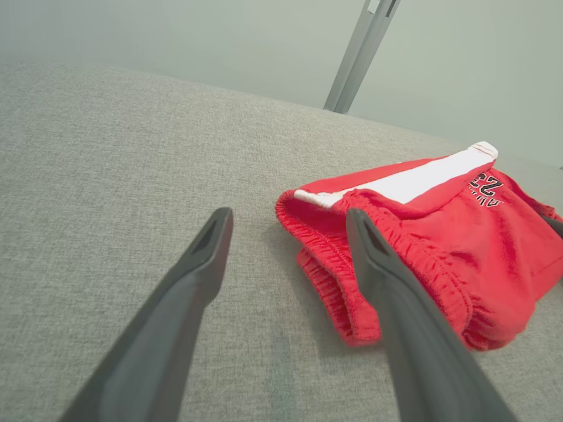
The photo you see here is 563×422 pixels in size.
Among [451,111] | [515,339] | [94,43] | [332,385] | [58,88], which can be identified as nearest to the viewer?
[332,385]

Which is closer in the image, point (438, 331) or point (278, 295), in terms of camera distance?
point (438, 331)

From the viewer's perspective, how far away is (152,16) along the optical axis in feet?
1.695

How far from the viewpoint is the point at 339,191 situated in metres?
0.183

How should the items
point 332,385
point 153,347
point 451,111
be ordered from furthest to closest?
point 451,111, point 332,385, point 153,347

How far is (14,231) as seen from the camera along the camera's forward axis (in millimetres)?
149

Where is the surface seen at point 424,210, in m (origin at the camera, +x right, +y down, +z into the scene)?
(0.102, -0.001, 0.201)

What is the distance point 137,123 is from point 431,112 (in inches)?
30.61

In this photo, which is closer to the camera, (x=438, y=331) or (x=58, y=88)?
(x=438, y=331)

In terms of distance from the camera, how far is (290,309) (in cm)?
16.2

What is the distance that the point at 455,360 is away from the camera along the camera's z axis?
57 millimetres

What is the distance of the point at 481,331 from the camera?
0.148 metres

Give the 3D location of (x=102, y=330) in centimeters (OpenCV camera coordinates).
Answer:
(-8.2, 5.5, 13.1)

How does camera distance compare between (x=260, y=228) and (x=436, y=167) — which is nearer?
(x=260, y=228)

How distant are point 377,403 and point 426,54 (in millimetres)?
756

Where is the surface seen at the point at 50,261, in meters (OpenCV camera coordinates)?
(-0.119, 0.026, 0.144)

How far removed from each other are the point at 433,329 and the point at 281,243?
0.435 feet

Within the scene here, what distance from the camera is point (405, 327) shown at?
65 millimetres

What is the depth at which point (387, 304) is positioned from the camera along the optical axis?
0.072 m

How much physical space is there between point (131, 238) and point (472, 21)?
32.37 inches

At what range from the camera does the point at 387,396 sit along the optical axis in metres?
0.147

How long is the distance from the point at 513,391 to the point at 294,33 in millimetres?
640

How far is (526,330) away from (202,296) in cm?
23.9
